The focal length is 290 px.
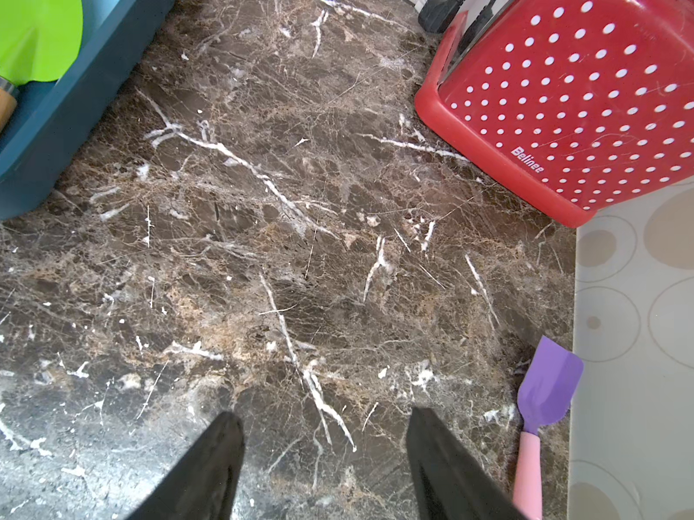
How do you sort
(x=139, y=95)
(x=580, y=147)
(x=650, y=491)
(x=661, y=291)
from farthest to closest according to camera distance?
(x=661, y=291)
(x=650, y=491)
(x=580, y=147)
(x=139, y=95)

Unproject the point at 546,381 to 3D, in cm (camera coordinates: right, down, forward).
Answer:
(21.7, 12.4, 33.7)

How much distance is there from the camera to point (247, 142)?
11.23 inches

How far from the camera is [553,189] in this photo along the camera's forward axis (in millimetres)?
376

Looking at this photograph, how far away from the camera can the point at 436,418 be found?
0.089 metres

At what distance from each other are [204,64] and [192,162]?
0.336ft

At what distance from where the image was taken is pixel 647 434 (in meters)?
0.365

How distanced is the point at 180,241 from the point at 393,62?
0.332 m

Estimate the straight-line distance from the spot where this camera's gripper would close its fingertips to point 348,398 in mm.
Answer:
192

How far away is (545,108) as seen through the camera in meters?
0.300

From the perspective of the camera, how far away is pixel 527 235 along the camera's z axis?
1.333 ft

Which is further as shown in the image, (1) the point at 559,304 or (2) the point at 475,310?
(1) the point at 559,304

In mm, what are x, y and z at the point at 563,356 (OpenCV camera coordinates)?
(241, 101, 346)

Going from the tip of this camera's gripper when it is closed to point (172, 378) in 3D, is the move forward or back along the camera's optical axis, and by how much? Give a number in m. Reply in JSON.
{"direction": "forward", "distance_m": 0.129}

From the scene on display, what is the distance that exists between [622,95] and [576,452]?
1.337 ft

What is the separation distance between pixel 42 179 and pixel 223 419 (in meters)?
0.227

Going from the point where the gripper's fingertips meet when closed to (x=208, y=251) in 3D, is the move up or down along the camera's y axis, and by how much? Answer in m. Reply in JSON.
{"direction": "up", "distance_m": 0.058}

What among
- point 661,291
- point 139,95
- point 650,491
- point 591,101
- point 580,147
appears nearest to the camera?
point 139,95

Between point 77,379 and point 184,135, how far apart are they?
20.7cm

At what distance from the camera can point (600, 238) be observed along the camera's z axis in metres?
0.483

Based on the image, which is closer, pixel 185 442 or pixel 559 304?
pixel 185 442

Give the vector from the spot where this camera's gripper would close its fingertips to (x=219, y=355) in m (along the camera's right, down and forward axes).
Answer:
(-0.102, 0.026, 0.145)

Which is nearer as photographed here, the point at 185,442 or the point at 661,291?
the point at 185,442

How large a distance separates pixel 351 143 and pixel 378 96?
7.7cm

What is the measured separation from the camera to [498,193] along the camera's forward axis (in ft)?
1.320

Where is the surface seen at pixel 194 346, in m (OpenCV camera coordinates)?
(-0.127, 0.068, 0.234)

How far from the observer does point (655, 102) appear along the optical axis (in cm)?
26.7
